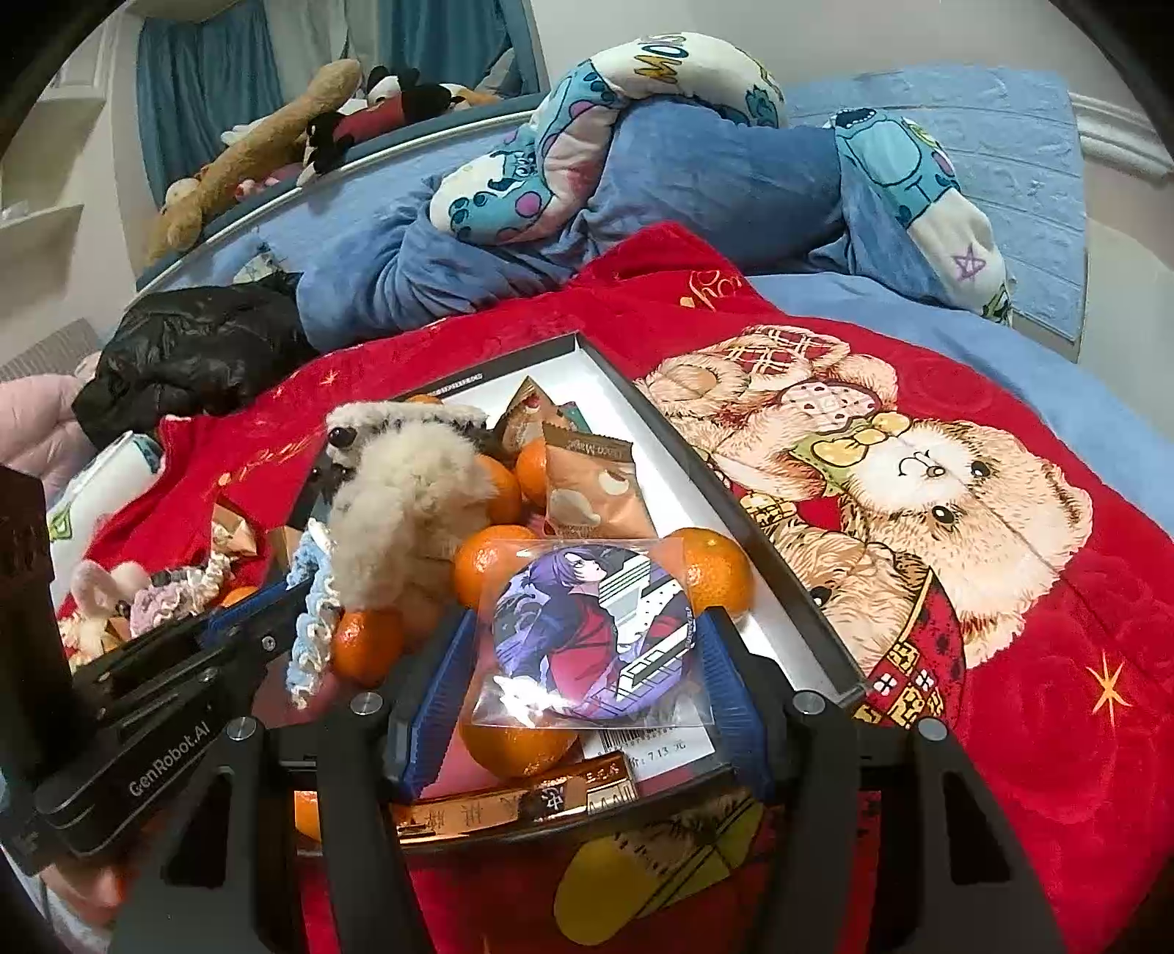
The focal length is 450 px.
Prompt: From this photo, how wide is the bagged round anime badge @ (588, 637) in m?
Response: approx. 0.056 m

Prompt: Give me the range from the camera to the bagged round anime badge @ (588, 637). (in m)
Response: approx. 0.112 m

